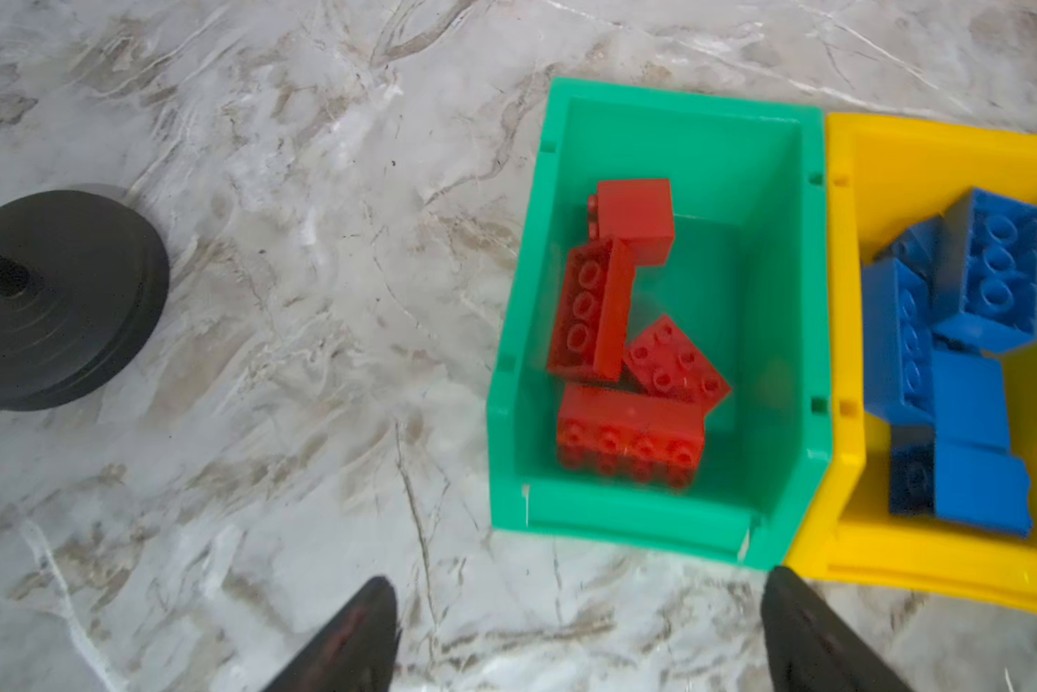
> Which direction, right or left, would you tug the green bin at (740, 284) to get it nearer the middle of the image?
left
> Which direction, right or left, must x grow across the image so that the blue brick at (985, 279) gets a larger x than the red lego at (632, 205)?
right
> If objects are stored in an array ordered by image column, with index 0 at the left, which gets the last index: the red lego at (632, 205) or the blue brick at (985, 279)?
the blue brick
> Which of the red lego at (632, 205) or the green bin at (740, 284) would throw a shadow covering more area if both stood equally far from a single light?
the green bin
> For the sentence 'the green bin at (740, 284) is ___ than the red lego at (632, 205)', which word would give a correct statement, smaller or bigger?
bigger
